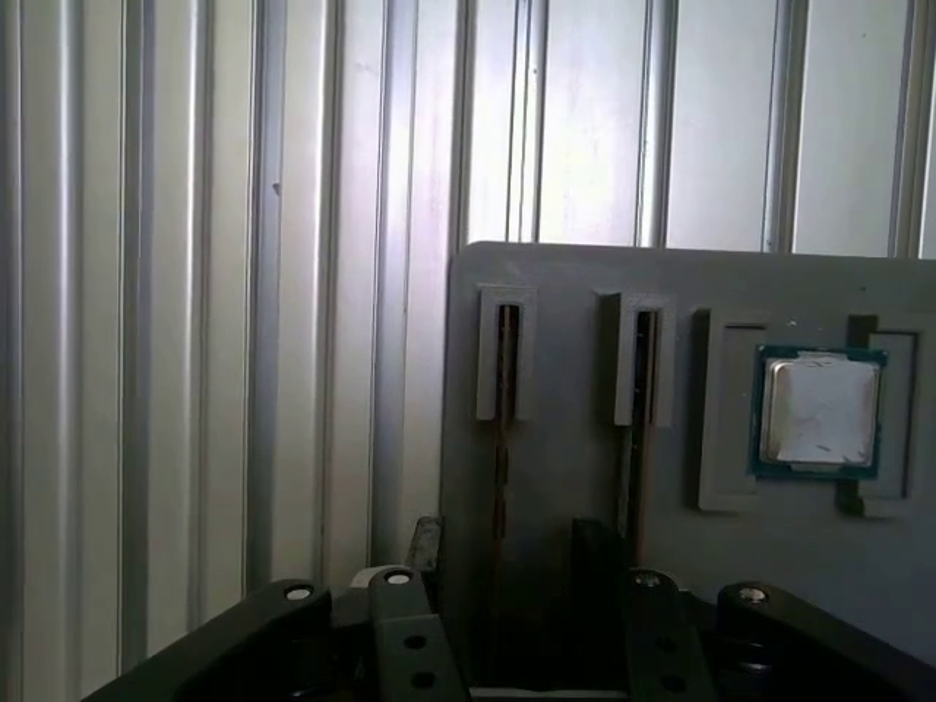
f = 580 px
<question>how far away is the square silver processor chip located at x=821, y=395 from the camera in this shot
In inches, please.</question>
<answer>6.3 in</answer>
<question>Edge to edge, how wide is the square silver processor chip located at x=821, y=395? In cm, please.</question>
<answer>3.2 cm</answer>
